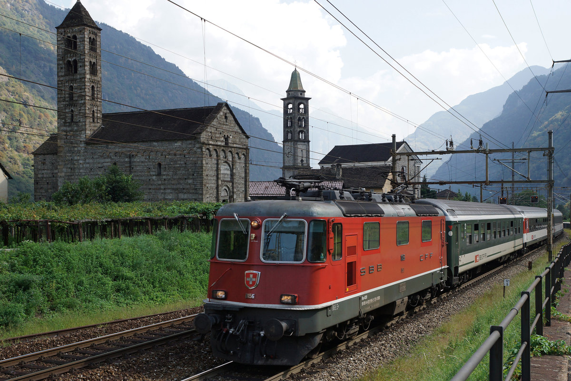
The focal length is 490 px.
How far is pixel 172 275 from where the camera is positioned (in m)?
20.5

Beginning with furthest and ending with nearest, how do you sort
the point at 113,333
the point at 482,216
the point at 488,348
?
the point at 482,216
the point at 113,333
the point at 488,348

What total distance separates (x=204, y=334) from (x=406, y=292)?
586cm

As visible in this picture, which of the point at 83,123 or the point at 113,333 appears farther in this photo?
the point at 83,123

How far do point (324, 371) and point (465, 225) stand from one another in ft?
36.8

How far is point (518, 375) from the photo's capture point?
5.87m

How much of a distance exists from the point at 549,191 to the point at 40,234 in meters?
27.1

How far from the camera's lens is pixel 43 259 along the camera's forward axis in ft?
57.3

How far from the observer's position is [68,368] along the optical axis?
31.2 feet

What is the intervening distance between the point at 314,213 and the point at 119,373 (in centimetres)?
478

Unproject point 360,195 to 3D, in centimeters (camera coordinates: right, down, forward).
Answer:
(190, 14, 1234)

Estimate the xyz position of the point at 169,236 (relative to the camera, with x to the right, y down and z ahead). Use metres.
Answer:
(-5.96, 2.35, 25.17)

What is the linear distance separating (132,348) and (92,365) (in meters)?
1.09

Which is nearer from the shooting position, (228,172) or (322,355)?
(322,355)

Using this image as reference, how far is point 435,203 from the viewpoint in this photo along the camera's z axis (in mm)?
17422

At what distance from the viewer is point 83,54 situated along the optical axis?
53094 mm

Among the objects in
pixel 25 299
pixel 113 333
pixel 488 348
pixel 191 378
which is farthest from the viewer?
pixel 25 299

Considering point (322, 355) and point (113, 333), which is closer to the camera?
point (322, 355)

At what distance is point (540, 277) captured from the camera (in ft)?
20.2

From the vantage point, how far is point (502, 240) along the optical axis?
24719mm

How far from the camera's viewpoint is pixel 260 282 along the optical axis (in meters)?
9.33

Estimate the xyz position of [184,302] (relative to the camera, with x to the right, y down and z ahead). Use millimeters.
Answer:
(-3629, 4022, 17625)

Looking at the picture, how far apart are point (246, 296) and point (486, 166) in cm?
1947
